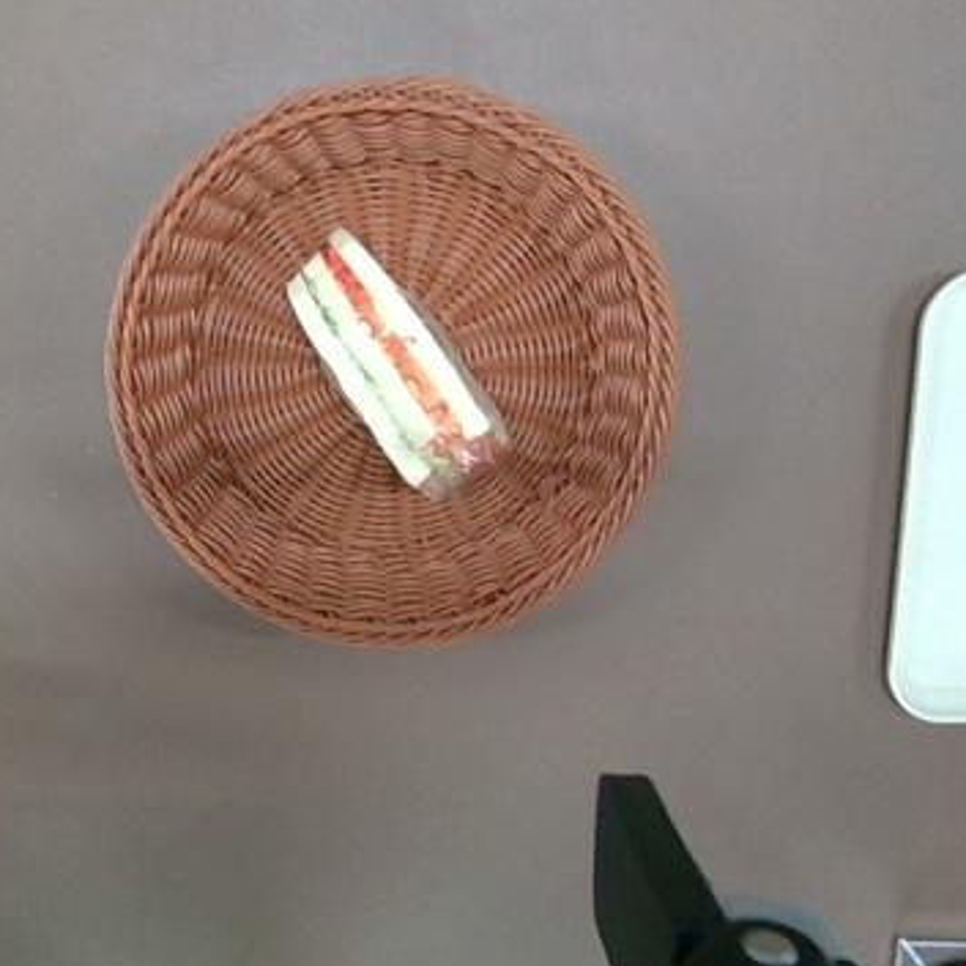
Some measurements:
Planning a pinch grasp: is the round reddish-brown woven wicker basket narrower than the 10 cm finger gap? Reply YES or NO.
NO

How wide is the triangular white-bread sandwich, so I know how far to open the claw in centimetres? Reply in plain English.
Side to side, the width of the triangular white-bread sandwich is about 5.4 cm.

